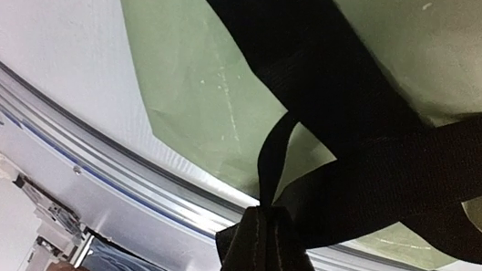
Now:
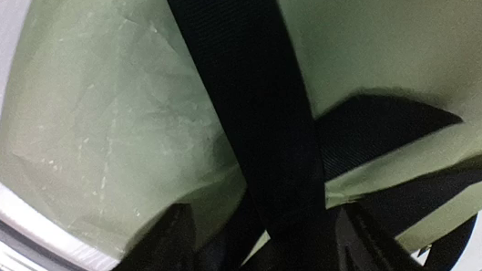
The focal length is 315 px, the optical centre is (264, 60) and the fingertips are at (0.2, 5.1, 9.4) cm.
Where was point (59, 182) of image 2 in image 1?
[198, 129]
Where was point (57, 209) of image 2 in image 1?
[203, 155]
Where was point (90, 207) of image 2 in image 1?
[230, 150]
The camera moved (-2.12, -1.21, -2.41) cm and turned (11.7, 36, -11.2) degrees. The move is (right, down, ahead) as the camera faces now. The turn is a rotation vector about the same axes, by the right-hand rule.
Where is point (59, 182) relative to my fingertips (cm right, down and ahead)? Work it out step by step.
Same point in image 1: (198, 129)
Lens distortion: too large to triangulate
Estimated depth ~ 10.6 cm
Right of the camera ~ -8.6 cm
Down from the camera ~ 5.1 cm
Offset = (right, down, depth) - fingertips = (-8.6, 5.1, 10.6) - (0.2, 5.1, 9.4) = (-8.8, 0.0, 1.2) cm
If I closed now, would that point be between the fingertips? no
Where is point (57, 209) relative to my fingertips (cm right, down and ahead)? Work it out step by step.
Same point in image 1: (203, 155)
Lens distortion: too large to triangulate
Estimated depth ~ 11.2 cm
Right of the camera ~ -9.5 cm
Down from the camera ~ 6.8 cm
Offset = (right, down, depth) - fingertips = (-9.5, 6.8, 11.2) - (0.2, 5.1, 9.4) = (-9.7, 1.7, 1.8) cm
If I closed now, would that point be between the fingertips? no
